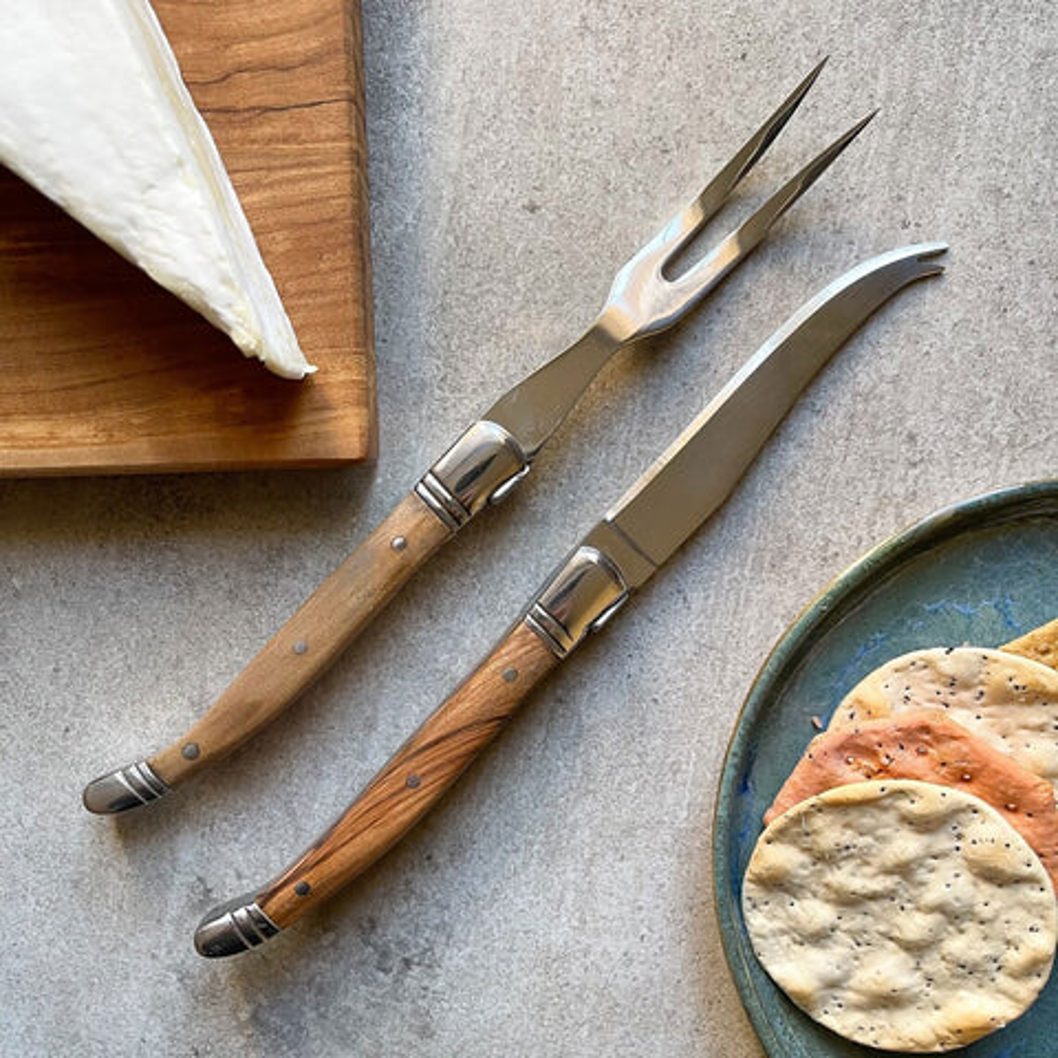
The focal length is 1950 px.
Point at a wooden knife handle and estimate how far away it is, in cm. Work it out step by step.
Location: (413, 779)
Edges: (272, 922), (543, 644)
Size in pixels = √((543 − 272)² + (922 − 644)²) = 388 px
Physical size ≈ 8.5 cm
Distance = focal length × physical size ÷ size in pixels = 1950 × 8.5 ÷ 388 = 42.7 cm
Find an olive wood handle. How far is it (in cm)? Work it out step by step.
Location: (287, 660)
Edges: (93, 810), (437, 519)
Size in pixels = √((437 − 93)² + (810 − 519)²) = 451 px
Physical size ≈ 9.9 cm
Distance = focal length × physical size ÷ size in pixels = 1950 × 9.9 ÷ 451 = 42.8 cm
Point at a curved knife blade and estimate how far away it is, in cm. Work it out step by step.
Location: (717, 450)
Edges: (545, 635), (924, 243)
Size in pixels = √((924 − 545)² + (635 − 243)²) = 545 px
Physical size ≈ 12.1 cm
Distance = focal length × physical size ÷ size in pixels = 1950 × 12.1 ÷ 545 = 43.3 cm
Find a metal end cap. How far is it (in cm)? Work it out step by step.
Location: (124, 790)
Edges: (82, 799), (162, 781)
Size in pixels = √((162 − 82)² + (799 − 781)²) = 82 px
Physical size ≈ 1.8 cm
Distance = focal length × physical size ÷ size in pixels = 1950 × 1.8 ÷ 82 = 42.8 cm
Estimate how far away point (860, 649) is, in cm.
42.9
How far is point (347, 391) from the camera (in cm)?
42.8
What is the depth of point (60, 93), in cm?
39.3
